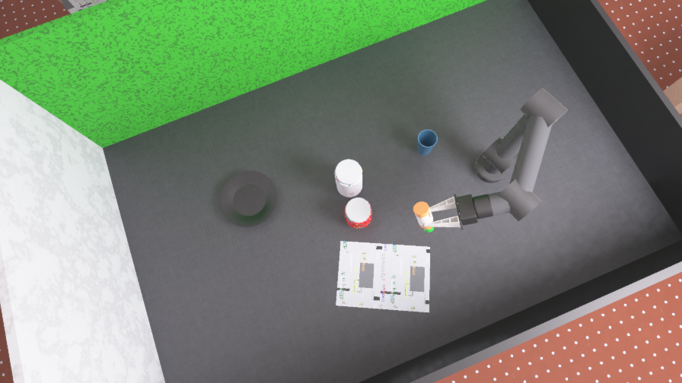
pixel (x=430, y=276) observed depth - 1.4 metres
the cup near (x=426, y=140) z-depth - 1.5 metres
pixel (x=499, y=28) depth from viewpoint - 1.7 metres
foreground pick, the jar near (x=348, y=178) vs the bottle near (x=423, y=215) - the bottle
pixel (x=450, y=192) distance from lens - 1.5 metres
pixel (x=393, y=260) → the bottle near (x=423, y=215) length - 0.3 metres
